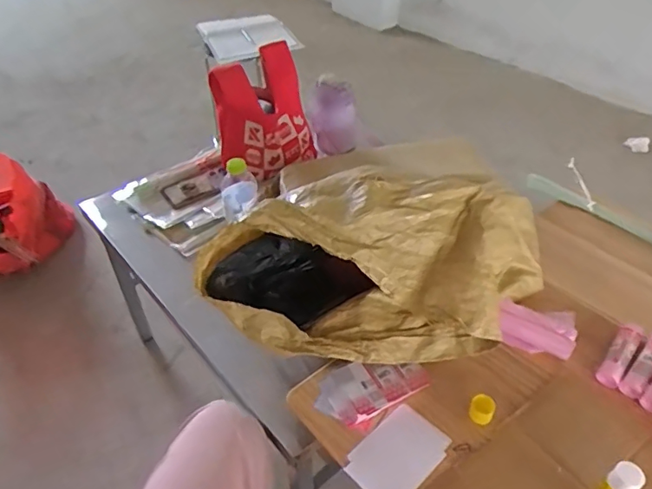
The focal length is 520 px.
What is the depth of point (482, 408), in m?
0.69
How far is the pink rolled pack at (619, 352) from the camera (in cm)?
77.2
